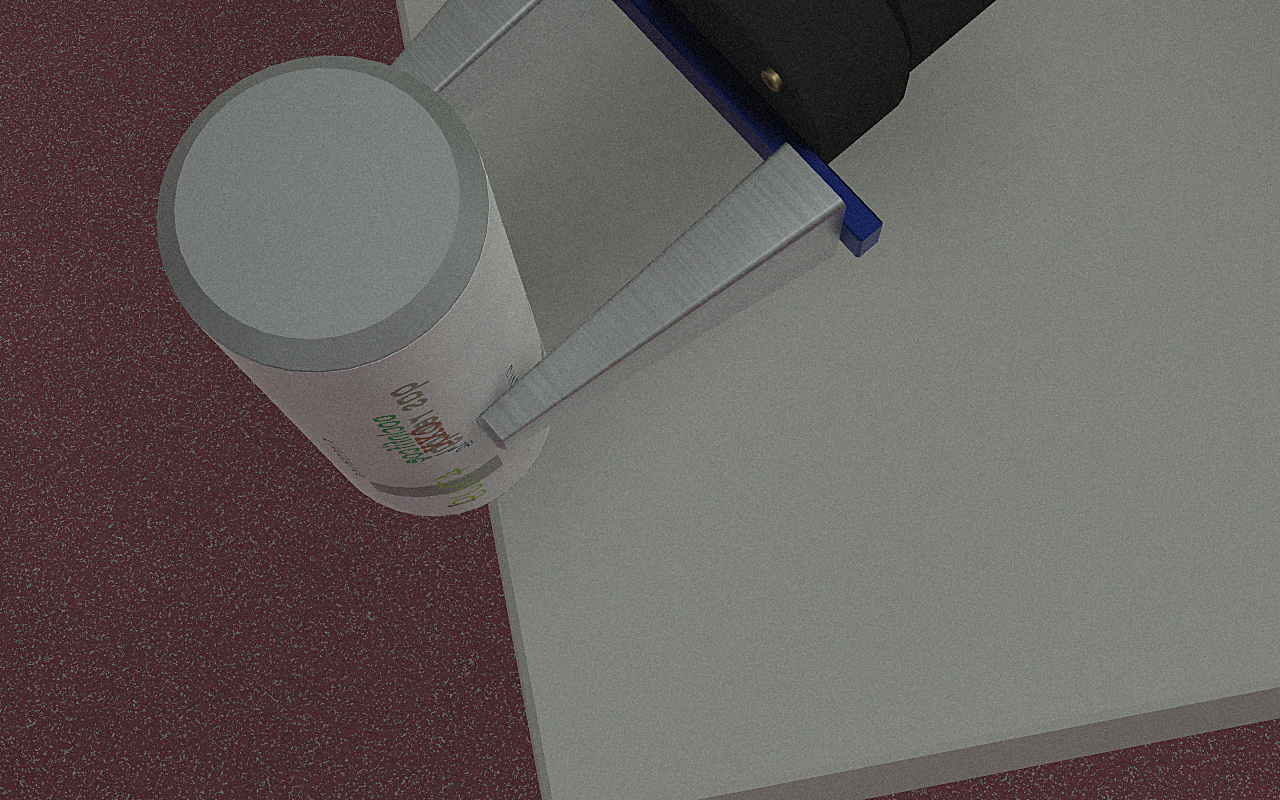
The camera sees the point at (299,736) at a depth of 53 inches.
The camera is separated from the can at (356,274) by 11 inches.
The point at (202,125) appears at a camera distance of 11 inches.
